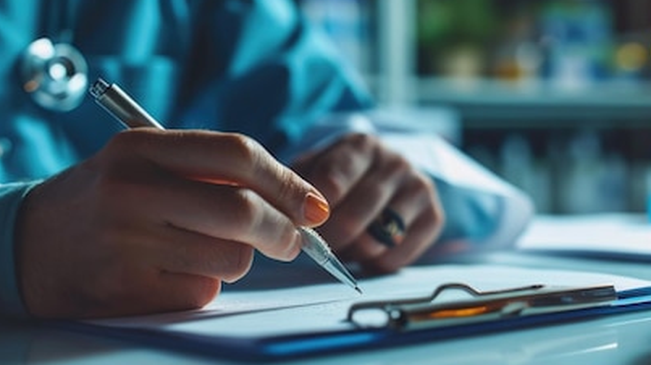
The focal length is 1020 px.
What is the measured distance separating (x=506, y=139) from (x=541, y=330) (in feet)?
7.38

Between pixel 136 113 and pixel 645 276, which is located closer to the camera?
pixel 136 113

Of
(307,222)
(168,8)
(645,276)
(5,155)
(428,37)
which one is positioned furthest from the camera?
(428,37)

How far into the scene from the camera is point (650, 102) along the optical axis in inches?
101

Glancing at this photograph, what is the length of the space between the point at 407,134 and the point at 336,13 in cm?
112

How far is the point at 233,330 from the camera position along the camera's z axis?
0.49 m

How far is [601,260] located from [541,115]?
192 centimetres

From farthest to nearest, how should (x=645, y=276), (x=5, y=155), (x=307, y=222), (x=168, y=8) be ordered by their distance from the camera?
(x=168, y=8) → (x=5, y=155) → (x=645, y=276) → (x=307, y=222)

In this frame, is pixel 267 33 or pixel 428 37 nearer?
pixel 267 33

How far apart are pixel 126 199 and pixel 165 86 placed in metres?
0.57

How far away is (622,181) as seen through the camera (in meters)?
2.57

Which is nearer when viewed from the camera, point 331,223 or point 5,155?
point 331,223

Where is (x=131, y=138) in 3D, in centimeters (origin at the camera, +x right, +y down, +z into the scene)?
(-11, -2, 57)

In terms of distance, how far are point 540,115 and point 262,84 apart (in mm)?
1655

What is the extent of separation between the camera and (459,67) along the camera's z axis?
7.75 feet

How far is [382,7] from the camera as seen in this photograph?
2.24m

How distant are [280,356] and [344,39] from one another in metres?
1.75

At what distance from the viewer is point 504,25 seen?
2535 millimetres

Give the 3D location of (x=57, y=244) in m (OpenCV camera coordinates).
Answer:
(-0.15, 0.03, 0.59)

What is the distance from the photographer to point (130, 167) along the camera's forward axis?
572mm

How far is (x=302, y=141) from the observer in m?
1.10

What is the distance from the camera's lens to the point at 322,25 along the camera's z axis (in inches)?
84.6

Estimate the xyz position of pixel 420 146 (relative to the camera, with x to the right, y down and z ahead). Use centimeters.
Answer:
(9, -4, 100)
